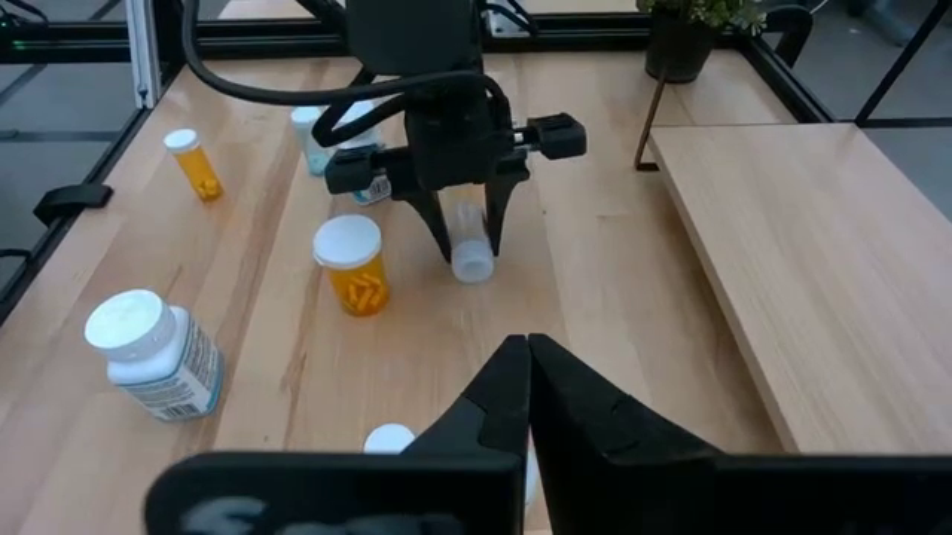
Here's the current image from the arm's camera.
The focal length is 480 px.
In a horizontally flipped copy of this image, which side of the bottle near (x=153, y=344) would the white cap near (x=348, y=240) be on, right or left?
left
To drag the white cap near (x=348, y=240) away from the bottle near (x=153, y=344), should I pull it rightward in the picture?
yes
